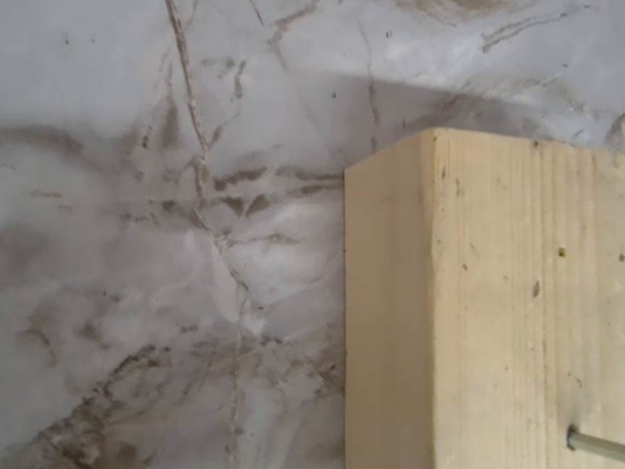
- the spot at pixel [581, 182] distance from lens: 14.7 cm
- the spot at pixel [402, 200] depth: 13.2 cm
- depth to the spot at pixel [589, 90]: 20.7 cm
